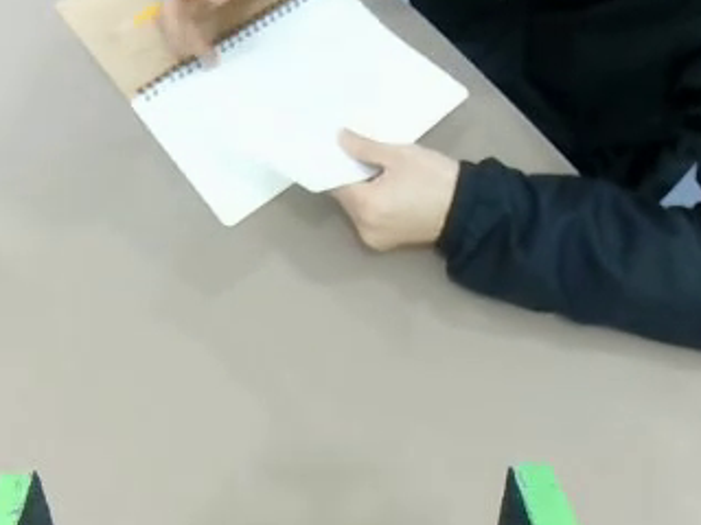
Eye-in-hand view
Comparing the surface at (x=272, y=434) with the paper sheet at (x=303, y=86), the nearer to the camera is the surface at (x=272, y=434).
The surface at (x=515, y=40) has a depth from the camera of 72.2 cm.
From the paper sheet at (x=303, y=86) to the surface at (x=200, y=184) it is 11.7 cm.
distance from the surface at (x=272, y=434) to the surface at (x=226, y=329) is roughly 8.3 cm
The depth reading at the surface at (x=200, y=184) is 59.9 cm.
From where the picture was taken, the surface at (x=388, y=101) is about 62.8 cm away.
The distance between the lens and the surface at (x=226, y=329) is 56.2 cm.
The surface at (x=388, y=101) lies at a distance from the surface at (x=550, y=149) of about 13.5 cm.
